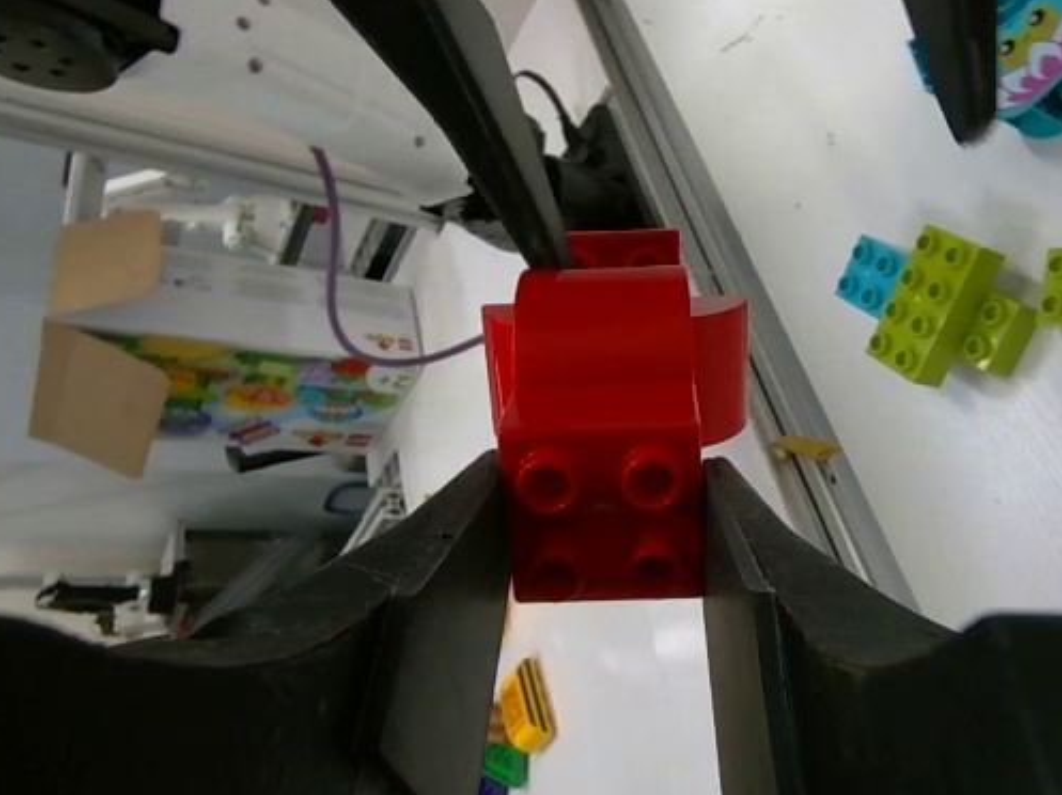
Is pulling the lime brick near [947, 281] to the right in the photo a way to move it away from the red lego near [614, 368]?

yes

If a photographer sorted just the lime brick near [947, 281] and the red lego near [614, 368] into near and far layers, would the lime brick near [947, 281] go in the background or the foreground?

the background

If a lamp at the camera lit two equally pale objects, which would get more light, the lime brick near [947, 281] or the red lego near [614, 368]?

the red lego

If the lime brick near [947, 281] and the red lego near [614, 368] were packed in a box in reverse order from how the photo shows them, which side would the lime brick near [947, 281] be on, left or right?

left

